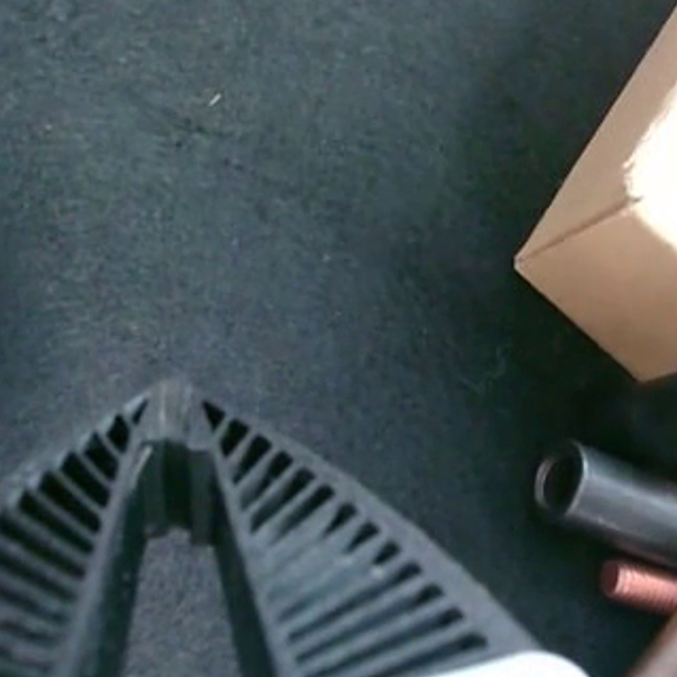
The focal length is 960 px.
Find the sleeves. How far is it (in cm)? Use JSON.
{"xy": [622, 501], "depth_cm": 18.2}
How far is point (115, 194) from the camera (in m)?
0.186
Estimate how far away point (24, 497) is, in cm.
10.5
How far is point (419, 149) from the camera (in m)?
0.216
